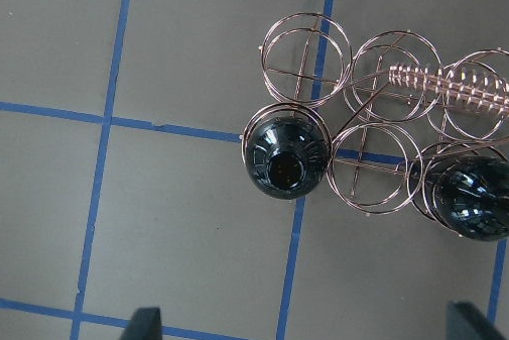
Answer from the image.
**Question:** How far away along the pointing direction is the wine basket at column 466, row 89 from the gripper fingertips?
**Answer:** 8.1 centimeters

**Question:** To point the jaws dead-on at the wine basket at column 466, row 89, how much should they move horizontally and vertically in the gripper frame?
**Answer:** 8.7 centimeters right, then 7.5 centimeters up

